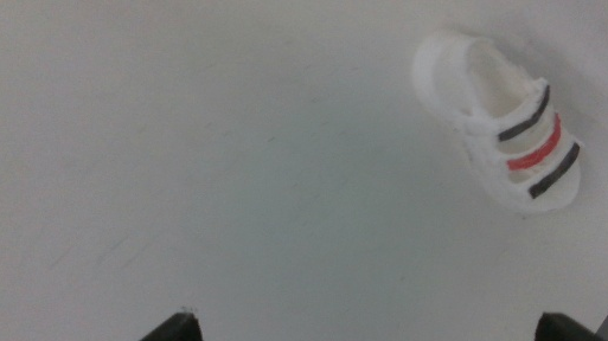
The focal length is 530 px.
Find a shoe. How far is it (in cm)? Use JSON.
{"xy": [505, 118], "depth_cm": 27.5}
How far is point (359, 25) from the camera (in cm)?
31.1
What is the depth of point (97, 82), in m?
0.285
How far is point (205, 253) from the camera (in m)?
0.303
